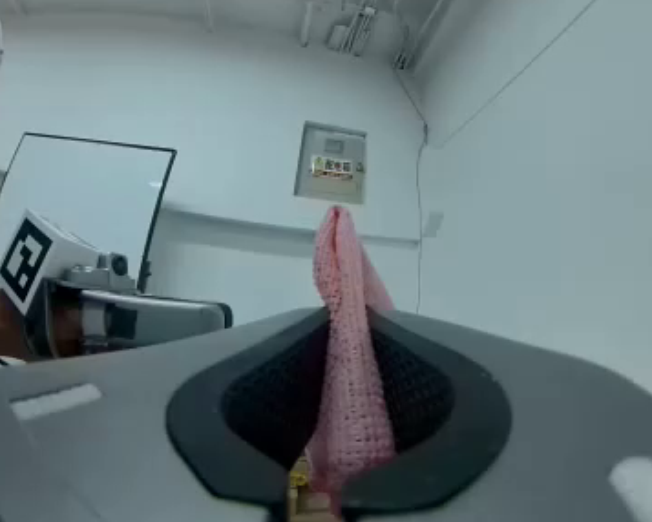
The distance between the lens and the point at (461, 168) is 145.4 centimeters.
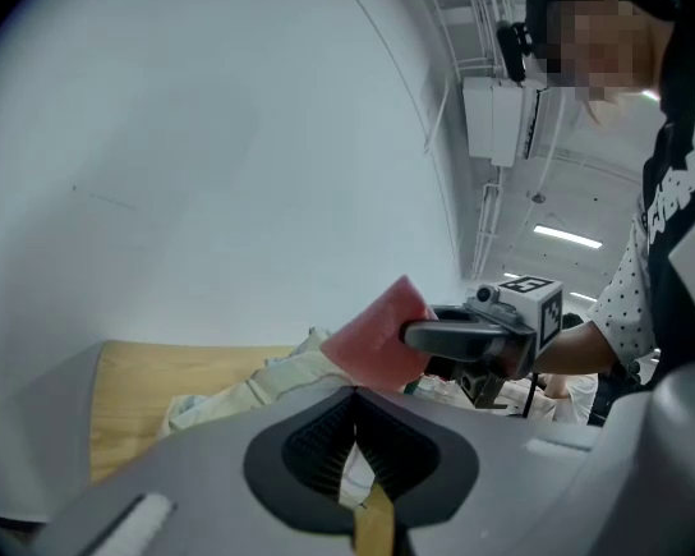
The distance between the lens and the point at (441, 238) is 192.2 centimeters.
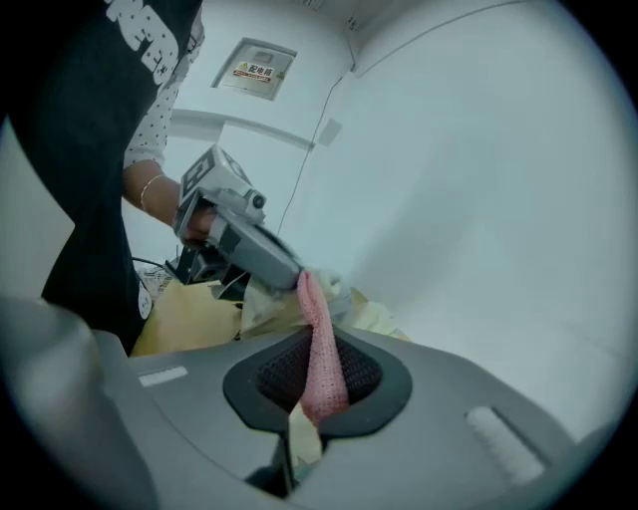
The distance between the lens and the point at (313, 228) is 96.6 centimeters.
